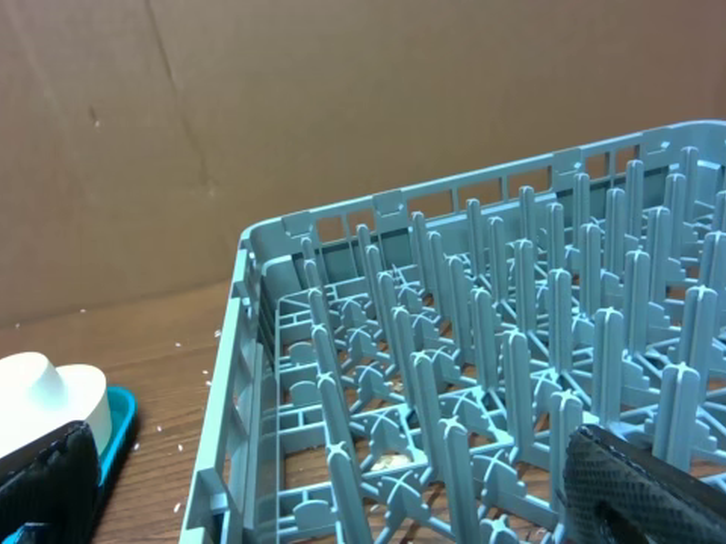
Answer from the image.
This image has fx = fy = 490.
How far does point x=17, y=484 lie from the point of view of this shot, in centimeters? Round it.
About 7 cm from the camera.
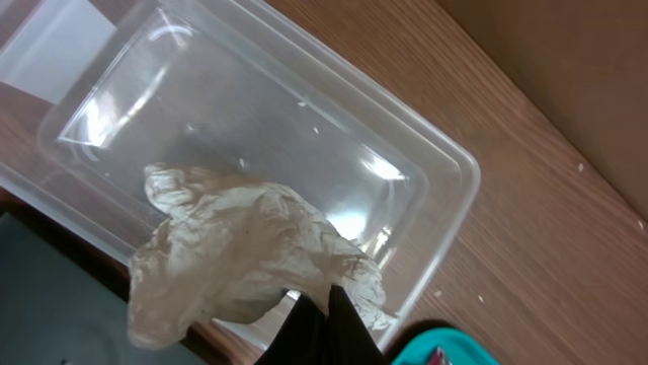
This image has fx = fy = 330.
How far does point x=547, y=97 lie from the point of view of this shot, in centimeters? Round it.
About 34 cm from the camera.
